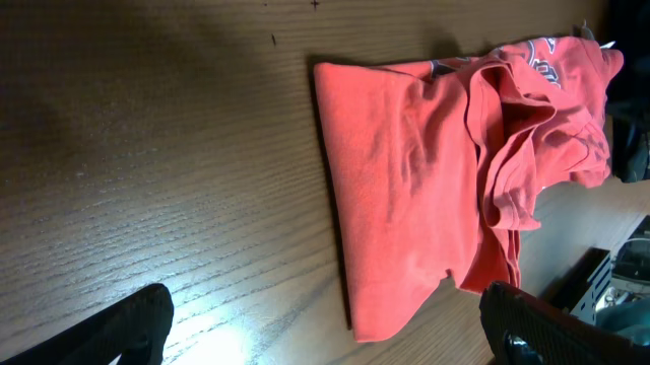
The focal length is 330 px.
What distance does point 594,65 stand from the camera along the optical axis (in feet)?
1.241

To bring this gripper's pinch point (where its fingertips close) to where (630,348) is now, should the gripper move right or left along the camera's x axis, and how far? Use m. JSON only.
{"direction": "right", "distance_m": 0.055}

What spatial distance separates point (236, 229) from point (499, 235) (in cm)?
20.0

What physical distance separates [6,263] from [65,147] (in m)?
0.050

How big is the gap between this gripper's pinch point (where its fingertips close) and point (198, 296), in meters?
0.104

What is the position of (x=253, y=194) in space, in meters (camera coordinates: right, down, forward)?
(-0.041, 0.006, 0.185)

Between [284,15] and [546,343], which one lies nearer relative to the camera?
[546,343]

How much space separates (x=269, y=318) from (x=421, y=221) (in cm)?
11.6

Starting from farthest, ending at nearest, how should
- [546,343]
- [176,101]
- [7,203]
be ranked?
[176,101], [7,203], [546,343]

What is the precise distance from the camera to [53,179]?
0.440ft

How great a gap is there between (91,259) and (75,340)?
99 mm

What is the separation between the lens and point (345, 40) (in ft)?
0.705

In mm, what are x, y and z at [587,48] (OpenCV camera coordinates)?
(303, -157, 380)

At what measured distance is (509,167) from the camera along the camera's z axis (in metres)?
0.251

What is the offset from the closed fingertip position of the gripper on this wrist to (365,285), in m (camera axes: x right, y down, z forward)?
(0.025, 0.033, 0.118)

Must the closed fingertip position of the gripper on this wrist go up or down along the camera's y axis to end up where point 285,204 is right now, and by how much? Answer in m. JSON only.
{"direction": "up", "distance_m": 0.021}

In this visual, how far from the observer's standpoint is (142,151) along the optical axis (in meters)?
0.152

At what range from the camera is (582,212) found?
0.484 m

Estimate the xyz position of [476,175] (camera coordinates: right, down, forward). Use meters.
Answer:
(0.114, -0.005, 0.250)

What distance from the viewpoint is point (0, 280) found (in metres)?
0.127

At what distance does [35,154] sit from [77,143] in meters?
0.015

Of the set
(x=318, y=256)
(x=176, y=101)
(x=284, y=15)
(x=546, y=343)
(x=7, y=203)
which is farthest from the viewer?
(x=318, y=256)

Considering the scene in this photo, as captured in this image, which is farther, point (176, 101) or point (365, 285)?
point (365, 285)

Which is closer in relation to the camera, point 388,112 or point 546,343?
point 546,343

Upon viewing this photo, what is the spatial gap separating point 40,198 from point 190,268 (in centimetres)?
6.9

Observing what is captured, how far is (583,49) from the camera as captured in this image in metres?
0.380

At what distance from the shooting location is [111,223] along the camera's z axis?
0.481 feet
